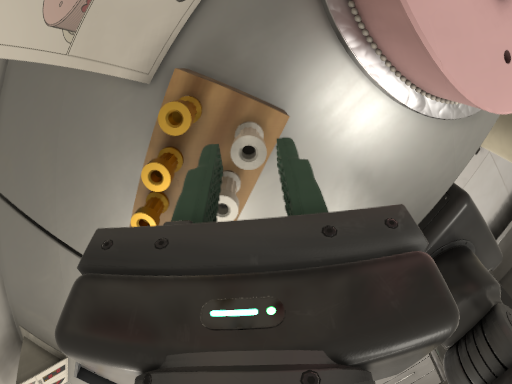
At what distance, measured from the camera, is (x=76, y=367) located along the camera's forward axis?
456mm

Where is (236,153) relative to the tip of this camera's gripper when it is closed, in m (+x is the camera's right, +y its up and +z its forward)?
(-0.008, 0.001, 0.005)

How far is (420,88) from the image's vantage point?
20.8 cm

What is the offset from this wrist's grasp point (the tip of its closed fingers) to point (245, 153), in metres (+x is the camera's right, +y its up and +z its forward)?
(-0.003, 0.003, 0.017)

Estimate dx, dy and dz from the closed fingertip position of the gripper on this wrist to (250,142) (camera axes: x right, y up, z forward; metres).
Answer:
(0.001, 0.008, 0.002)

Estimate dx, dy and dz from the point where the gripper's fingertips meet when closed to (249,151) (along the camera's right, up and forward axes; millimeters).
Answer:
(0, 4, 16)

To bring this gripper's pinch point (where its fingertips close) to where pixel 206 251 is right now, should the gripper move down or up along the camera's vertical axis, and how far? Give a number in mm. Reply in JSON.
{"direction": "down", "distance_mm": 41}

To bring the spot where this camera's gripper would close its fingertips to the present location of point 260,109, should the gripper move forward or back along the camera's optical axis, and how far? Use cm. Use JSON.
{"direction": "forward", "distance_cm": 4.0}

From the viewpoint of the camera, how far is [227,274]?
0.065m

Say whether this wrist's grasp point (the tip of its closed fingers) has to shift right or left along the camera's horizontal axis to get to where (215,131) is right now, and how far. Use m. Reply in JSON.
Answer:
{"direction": "left", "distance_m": 0.030}

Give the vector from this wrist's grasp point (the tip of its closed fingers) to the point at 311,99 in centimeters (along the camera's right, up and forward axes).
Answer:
(5.9, 6.6, 7.2)

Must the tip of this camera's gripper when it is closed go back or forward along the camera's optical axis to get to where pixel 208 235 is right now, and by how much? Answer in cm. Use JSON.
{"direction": "back", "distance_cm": 8.7}

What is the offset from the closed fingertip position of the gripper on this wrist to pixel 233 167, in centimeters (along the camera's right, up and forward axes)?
(-1.6, -0.2, 6.3)

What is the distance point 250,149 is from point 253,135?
0.015 meters

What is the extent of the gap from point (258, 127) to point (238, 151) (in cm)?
4.8

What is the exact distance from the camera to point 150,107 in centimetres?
23.4

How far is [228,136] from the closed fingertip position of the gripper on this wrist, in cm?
5.8

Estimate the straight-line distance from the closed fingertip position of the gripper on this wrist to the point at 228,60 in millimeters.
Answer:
115

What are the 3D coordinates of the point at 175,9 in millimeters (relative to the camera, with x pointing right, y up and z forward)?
(-70, 158, 173)

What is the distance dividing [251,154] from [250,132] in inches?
0.66
